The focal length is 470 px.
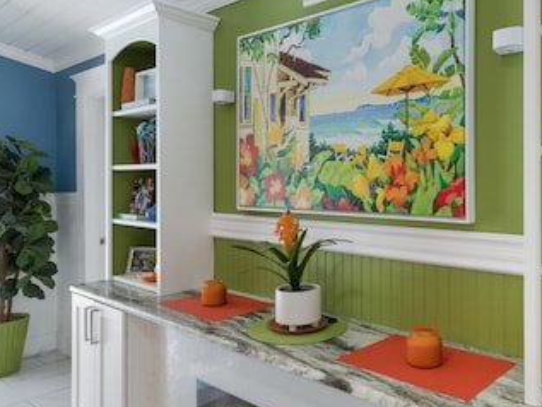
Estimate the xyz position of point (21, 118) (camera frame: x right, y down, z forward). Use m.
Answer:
(-2.04, -0.73, 4.53)

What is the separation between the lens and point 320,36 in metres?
2.07

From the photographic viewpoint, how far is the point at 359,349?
1.67 meters

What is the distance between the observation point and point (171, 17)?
8.49 feet

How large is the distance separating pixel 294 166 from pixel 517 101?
1.07 m

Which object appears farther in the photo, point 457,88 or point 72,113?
point 72,113

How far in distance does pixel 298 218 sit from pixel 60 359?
322 cm

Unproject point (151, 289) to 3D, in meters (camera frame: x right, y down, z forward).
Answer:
(-0.60, 0.45, 2.71)

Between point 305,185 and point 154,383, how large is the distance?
1255mm

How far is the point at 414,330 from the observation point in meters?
1.49

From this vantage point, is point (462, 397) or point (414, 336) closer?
point (462, 397)

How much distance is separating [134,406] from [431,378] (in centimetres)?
175

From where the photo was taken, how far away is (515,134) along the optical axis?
143cm

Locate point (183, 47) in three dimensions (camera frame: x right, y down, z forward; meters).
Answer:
(-0.43, -0.84, 2.64)

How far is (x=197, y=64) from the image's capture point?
270cm

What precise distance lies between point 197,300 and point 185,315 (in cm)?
26

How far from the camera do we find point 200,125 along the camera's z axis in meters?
2.72

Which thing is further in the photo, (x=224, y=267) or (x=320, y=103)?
(x=224, y=267)

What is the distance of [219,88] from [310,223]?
102cm

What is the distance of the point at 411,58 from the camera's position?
5.58 feet

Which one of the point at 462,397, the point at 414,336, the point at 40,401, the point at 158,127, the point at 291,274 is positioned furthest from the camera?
the point at 40,401

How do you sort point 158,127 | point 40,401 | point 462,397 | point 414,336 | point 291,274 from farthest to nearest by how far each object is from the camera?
point 40,401
point 158,127
point 291,274
point 414,336
point 462,397

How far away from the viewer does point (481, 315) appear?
1547mm
